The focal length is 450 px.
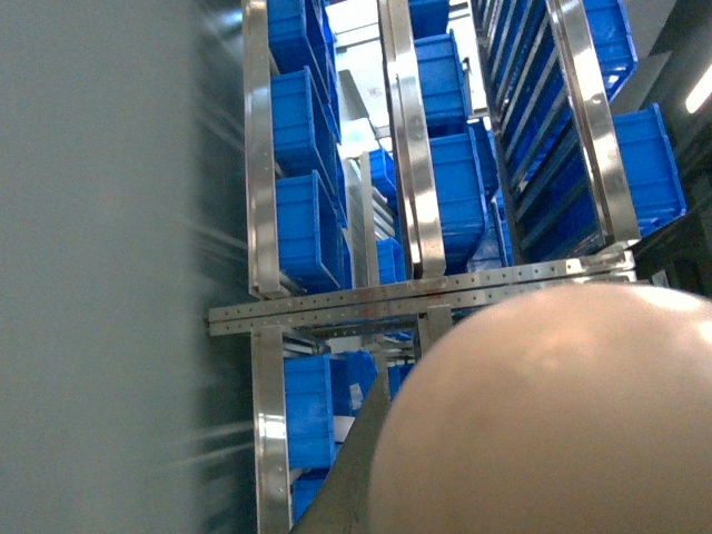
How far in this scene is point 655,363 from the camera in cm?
6.7

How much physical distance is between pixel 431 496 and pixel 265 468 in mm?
1470

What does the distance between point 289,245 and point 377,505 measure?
151.5cm

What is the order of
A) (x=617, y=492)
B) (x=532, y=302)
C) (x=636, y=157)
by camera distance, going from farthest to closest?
(x=636, y=157) > (x=532, y=302) > (x=617, y=492)

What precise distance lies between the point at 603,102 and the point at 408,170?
63.5cm

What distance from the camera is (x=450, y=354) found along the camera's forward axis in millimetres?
81

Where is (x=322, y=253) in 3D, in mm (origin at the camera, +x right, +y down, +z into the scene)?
(-167, -99, 1683)

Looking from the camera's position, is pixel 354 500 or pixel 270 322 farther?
pixel 270 322

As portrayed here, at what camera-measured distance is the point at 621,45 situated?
149.6 cm

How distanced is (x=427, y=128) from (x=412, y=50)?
27.0 cm

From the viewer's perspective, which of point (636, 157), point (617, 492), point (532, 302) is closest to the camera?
point (617, 492)

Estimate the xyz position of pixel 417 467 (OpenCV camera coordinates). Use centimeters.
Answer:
(0.8, 3.1, 7.3)

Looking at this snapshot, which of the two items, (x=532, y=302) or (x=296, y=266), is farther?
(x=296, y=266)

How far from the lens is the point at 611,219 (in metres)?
1.31

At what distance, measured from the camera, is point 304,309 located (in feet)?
5.13

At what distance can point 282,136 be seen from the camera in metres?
1.66

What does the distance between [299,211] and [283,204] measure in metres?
0.07

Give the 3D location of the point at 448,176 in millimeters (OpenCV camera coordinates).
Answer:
(271, -341, 1478)

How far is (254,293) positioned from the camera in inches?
61.18

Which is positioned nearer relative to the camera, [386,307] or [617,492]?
[617,492]

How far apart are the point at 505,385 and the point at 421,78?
1671 mm

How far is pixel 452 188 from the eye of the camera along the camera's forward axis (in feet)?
4.81

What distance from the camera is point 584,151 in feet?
4.58
